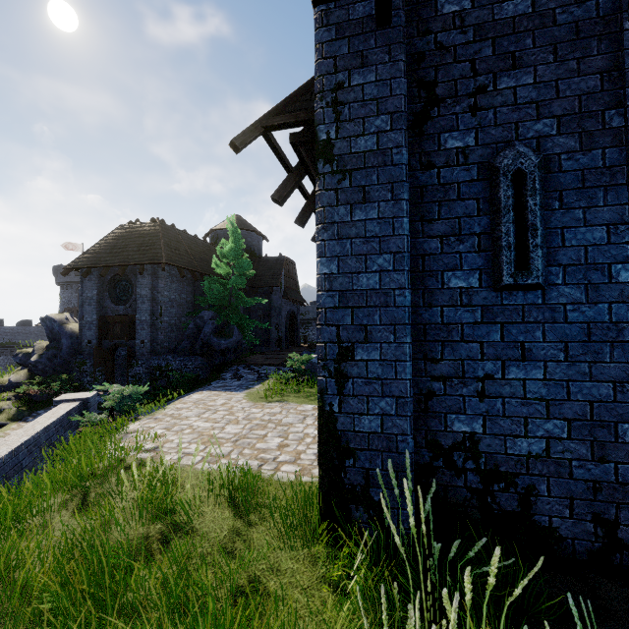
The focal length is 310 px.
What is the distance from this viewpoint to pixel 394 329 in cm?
325

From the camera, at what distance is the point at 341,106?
346 centimetres

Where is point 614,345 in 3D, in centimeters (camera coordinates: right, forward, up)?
(285, 298, -29)

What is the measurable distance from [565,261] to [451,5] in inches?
119

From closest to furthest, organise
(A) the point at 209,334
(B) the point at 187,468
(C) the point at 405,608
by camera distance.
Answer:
(C) the point at 405,608 → (B) the point at 187,468 → (A) the point at 209,334

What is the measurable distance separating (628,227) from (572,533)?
9.73ft

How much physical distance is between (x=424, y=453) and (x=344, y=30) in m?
4.69

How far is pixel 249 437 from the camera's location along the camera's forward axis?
650 cm

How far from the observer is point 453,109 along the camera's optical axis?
3383 mm

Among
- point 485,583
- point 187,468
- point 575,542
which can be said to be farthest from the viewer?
point 187,468

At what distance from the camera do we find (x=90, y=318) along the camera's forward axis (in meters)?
19.0

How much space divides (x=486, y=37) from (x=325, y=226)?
2.60 meters

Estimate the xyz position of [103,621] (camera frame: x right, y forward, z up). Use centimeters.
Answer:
(-163, 243, -237)

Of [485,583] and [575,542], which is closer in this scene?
[485,583]

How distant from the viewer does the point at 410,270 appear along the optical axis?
3436 millimetres

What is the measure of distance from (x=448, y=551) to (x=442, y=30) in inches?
213

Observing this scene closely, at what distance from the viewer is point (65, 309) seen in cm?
5119

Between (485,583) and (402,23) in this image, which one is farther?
(402,23)

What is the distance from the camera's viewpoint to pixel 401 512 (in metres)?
3.18

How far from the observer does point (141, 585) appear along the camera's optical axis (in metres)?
2.78

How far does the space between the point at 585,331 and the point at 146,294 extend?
767 inches

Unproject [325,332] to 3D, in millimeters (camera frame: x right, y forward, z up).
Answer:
(123, 3418, -198)

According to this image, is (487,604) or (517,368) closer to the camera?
(487,604)
